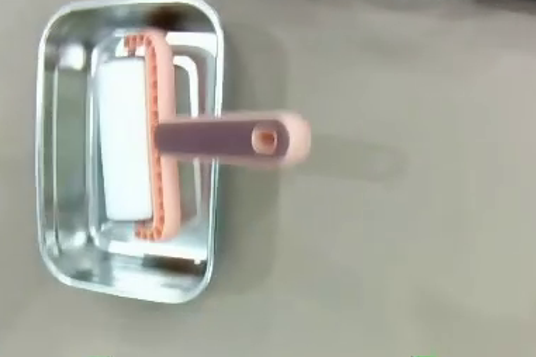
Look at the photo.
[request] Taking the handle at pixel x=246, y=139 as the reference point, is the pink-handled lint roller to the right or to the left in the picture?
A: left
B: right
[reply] A
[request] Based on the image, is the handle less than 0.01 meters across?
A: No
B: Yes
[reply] A
